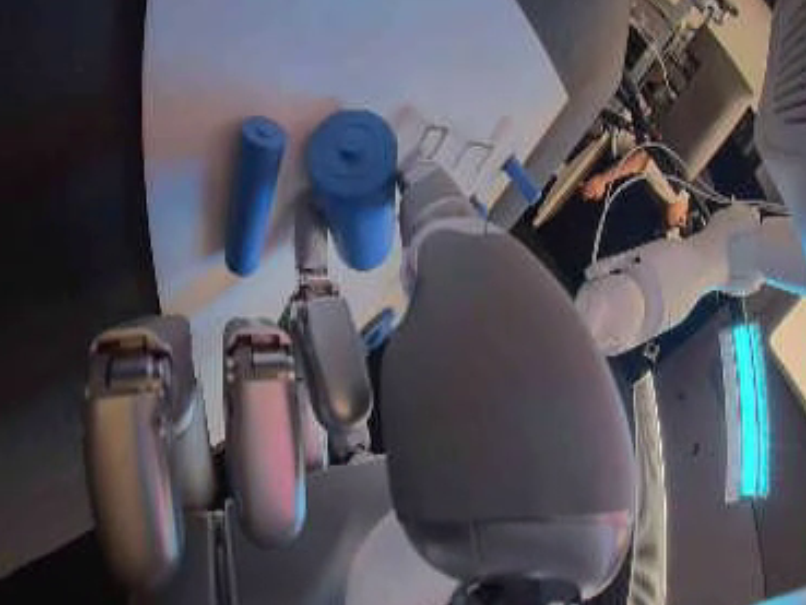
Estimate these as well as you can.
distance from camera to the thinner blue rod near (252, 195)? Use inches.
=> 3.3 inches
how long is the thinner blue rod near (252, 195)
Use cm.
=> 4.7 centimeters
